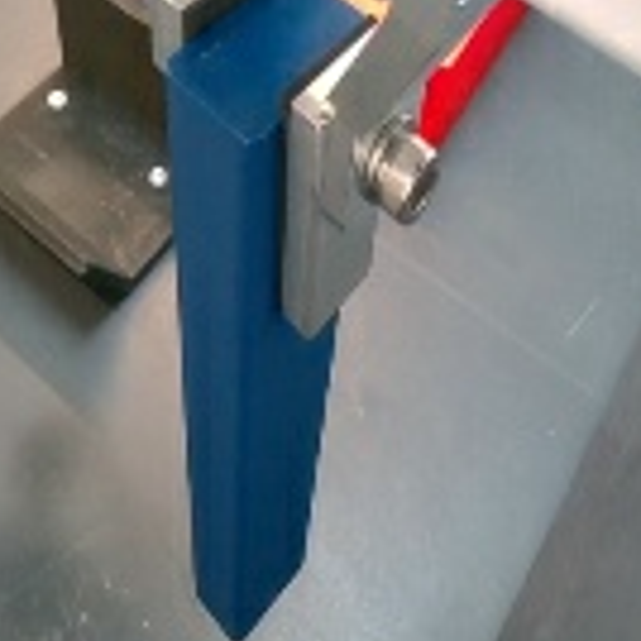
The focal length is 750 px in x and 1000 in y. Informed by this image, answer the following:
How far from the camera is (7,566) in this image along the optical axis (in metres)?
0.287

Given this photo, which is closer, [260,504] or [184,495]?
[260,504]

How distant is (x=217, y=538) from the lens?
0.659 ft

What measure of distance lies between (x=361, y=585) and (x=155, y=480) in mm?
93

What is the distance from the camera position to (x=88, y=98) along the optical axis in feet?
1.373

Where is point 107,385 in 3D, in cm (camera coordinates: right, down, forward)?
(-9.8, 2.2, 33.6)

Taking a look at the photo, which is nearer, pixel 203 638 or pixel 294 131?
pixel 294 131

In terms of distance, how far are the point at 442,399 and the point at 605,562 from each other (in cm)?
9.2

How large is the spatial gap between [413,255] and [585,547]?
14.5 cm

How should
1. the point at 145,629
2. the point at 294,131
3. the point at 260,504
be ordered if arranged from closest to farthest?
the point at 294,131
the point at 260,504
the point at 145,629

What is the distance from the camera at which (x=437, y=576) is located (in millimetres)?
310

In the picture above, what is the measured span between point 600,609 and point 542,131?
0.803ft

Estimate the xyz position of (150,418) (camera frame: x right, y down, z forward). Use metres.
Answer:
(-0.077, 0.033, 0.330)

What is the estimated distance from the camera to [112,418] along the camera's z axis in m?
0.328

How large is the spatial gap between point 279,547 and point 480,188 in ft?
0.837

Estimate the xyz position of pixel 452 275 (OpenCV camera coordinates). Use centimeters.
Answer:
(6.6, -1.7, 39.3)

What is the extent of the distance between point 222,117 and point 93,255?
23.9 centimetres

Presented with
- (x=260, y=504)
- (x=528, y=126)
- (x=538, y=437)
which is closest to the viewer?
(x=260, y=504)

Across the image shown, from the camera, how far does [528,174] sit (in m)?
0.437

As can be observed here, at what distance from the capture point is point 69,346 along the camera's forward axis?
1.128 ft

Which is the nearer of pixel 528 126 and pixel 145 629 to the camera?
pixel 145 629

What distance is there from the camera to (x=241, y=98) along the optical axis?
4.96 inches

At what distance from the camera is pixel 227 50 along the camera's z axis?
131mm
